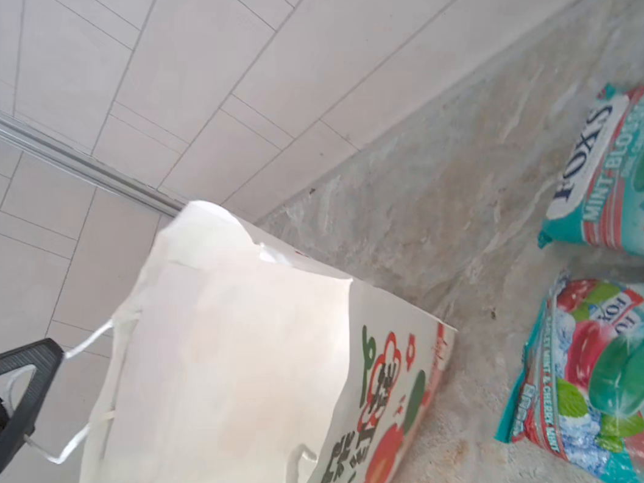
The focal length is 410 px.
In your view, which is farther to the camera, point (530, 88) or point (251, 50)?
point (251, 50)

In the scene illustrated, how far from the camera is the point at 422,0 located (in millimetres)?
476

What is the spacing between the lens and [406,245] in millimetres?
500

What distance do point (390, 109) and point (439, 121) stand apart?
0.090m

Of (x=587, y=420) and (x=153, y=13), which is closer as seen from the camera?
(x=587, y=420)

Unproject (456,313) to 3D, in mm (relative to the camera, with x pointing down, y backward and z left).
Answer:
(69, -407, -130)

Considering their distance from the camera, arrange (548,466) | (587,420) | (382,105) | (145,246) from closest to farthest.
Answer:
(587,420), (548,466), (382,105), (145,246)

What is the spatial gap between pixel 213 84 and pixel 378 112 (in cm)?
23.8

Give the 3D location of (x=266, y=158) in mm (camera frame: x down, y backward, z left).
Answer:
(-128, -733, 100)

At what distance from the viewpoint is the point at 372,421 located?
0.772 feet

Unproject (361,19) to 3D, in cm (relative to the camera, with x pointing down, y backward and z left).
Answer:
(-22.6, -50.2, -4.1)

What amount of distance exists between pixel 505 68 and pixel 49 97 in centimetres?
66.6

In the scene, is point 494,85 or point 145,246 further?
point 145,246

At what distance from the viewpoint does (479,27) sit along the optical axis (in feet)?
1.622

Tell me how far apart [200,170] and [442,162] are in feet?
1.533

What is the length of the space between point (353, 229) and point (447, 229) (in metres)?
0.161

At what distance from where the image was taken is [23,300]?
0.684 m

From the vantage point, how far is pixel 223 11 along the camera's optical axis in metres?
0.520

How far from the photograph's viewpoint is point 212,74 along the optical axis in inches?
23.58

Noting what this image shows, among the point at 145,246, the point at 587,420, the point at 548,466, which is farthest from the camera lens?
the point at 145,246

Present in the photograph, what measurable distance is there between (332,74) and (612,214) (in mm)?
376

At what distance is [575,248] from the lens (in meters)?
0.349

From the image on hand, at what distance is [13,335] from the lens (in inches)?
26.03
